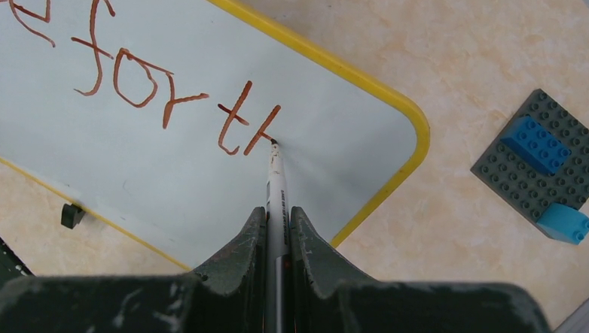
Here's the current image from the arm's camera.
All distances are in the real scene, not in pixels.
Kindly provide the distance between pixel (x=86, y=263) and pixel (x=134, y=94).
approximately 258 millimeters
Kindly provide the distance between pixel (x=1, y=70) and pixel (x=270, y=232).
approximately 256 millimeters
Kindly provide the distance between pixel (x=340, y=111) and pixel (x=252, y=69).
approximately 48 millimeters
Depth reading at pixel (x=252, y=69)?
approximately 163 millimeters
